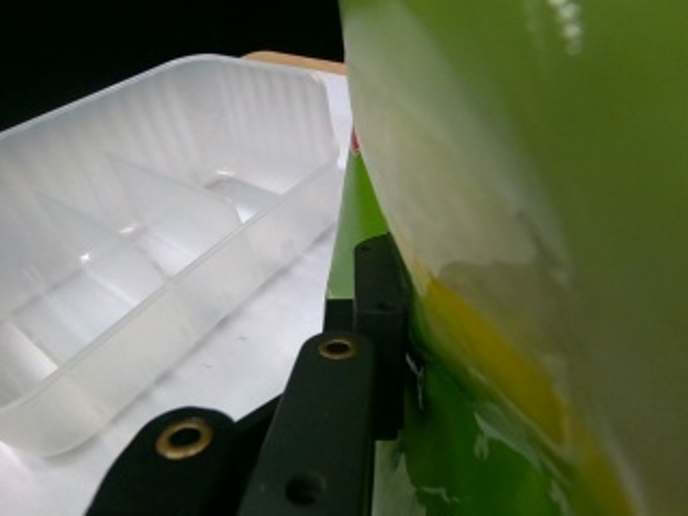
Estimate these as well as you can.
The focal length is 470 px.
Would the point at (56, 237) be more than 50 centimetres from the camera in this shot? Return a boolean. false
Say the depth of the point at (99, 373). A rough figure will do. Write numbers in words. twenty centimetres
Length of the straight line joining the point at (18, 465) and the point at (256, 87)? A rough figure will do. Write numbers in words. twenty-five centimetres
